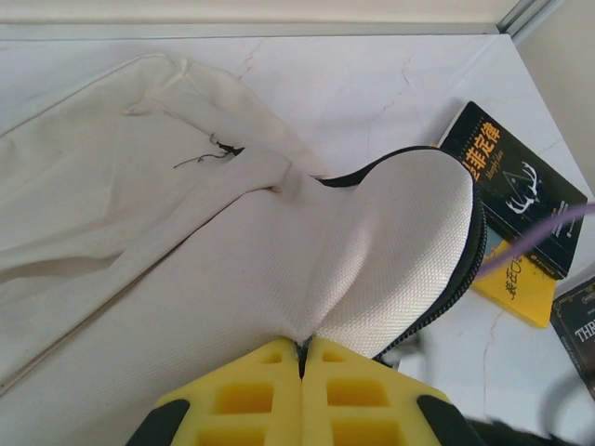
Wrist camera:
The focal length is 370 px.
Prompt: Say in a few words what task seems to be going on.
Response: Handling a zippered fabric item

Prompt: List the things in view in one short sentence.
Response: A cream fabric item with a black zipper, a few books, a purple cord-like strip and yellow gripper jaws are in view on a white marbled surface.

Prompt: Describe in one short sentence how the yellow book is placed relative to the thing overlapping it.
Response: The yellow book is partly under a black book with a white antler design on its cover.

Prompt: Can you tell how far pixel x=26, y=21 is from the camera (mm)? No need to be exact.
Response: Roughly 380 mm.

